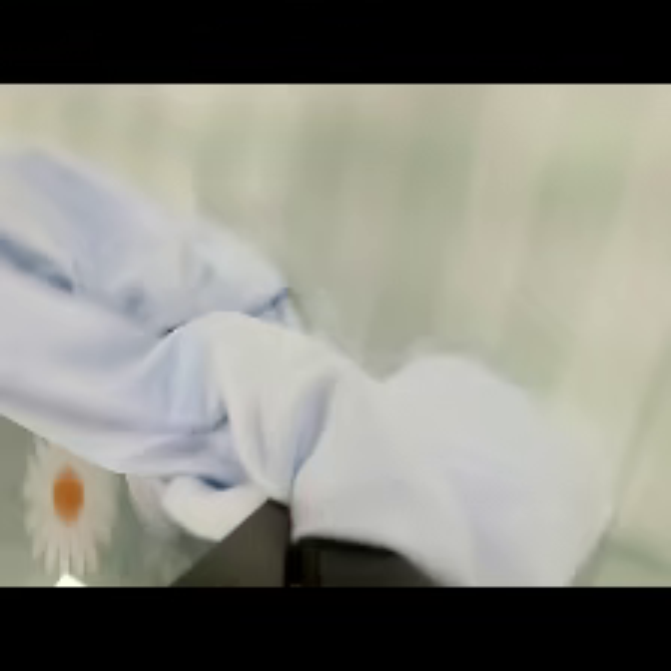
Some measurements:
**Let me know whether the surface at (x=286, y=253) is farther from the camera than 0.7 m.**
no

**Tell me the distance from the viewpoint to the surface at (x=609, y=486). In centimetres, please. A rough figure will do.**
~36 cm

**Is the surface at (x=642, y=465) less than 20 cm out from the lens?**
no

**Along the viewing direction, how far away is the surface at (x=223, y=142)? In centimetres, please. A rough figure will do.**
~47 cm

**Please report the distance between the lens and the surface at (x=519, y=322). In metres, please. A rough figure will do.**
~0.38 m

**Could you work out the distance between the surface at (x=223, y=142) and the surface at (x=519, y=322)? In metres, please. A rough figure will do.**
~0.23 m

